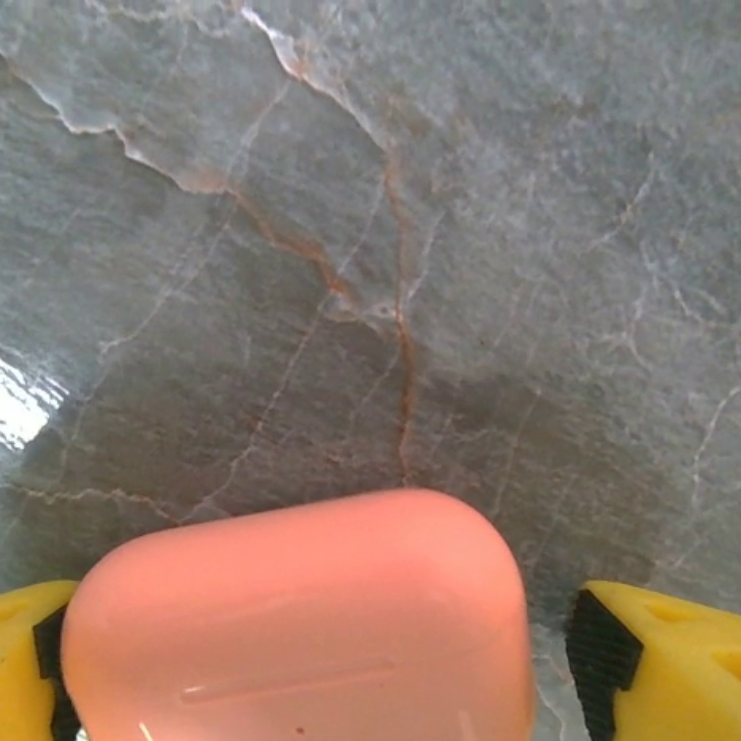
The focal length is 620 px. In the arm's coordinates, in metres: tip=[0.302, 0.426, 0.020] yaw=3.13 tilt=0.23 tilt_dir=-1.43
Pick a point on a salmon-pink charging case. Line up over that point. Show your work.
Salmon-pink charging case: at (353, 627)
Where the gripper would land: (332, 608)
Gap right in the image ≈ 0.003 m
Gap up in the image ≈ 0.011 m, ignoring height (the point only appears below the landing spot because of the viewpoint)
Image right, in the arm's axes = (cos(yaw), sin(yaw)) = (cos(3.13), sin(3.13)) = (-1.000, 0.012)
Image up, in the arm's axes = (-sin(yaw), cos(yaw)) = (-0.012, -1.000)
Move = gap right * image right + gap up * image up = 0.003 * (-1.000, 0.012) + 0.011 * (-0.012, -1.000) = (-0.003, -0.011) m
Target = tip + move = (0.302, 0.426) + (-0.003, -0.011) = (0.299, 0.415) m
Length of the move = sqrt((-0.003)^2 + (-0.011)^2) = 0.011 m
Lined up before moving (within 0.02 m)? 0.011 < 0.02, so yes
